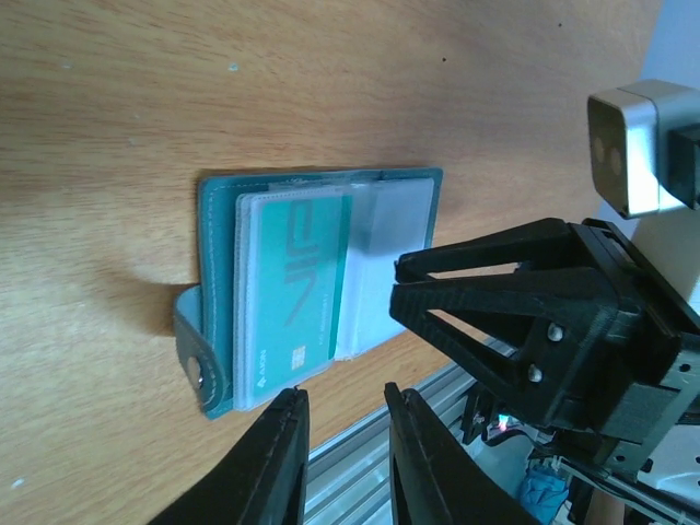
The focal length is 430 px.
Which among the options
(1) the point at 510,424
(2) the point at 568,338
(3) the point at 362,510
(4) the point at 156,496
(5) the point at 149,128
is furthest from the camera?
(1) the point at 510,424

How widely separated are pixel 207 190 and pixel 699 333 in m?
0.169

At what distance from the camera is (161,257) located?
149 mm

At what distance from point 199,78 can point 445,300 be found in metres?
0.122

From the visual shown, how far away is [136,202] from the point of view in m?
0.137

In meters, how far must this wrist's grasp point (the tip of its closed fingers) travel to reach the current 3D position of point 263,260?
0.085

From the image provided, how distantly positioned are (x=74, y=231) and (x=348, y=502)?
0.270 meters

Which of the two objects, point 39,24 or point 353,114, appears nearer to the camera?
point 39,24

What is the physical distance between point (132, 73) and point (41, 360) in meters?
0.091

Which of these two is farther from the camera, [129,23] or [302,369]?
[302,369]

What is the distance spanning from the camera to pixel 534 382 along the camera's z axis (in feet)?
0.559

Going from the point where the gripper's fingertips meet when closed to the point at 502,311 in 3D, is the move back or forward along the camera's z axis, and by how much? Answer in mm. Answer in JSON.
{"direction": "forward", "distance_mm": 68}

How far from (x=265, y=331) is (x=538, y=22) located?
30.1cm

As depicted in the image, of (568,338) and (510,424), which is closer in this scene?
(568,338)

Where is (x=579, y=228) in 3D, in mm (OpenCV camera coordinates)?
(104, -14, 190)

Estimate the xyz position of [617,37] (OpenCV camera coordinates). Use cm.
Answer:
(29.6, -24.2, 46.3)

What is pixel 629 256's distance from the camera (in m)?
0.177

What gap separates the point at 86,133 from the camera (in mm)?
122

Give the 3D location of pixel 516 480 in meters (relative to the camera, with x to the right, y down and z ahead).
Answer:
(0.299, 0.388, 0.745)

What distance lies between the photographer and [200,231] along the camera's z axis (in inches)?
6.07

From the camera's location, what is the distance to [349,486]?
0.302 meters

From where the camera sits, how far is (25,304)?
122mm

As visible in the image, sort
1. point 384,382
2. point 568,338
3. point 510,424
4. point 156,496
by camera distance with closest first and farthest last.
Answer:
1. point 568,338
2. point 156,496
3. point 384,382
4. point 510,424

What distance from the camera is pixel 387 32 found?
19.9 cm

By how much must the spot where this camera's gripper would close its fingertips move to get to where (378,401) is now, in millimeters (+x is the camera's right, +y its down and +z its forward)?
(22, 66, 205)

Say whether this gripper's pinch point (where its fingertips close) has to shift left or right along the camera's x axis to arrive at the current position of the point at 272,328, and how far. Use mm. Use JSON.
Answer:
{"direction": "left", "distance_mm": 32}

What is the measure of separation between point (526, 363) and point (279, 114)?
141 millimetres
